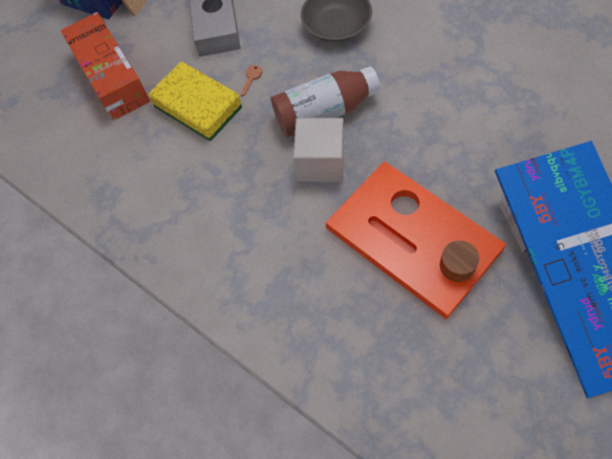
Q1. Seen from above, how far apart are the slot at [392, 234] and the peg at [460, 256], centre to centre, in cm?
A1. 7.0

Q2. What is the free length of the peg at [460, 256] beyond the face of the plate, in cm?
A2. 2.1

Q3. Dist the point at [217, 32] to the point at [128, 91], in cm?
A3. 12.8

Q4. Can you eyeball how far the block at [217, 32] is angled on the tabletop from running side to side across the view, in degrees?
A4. 80

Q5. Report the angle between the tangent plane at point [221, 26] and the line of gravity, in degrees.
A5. 90

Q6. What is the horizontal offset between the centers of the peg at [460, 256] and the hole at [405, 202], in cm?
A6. 8.4

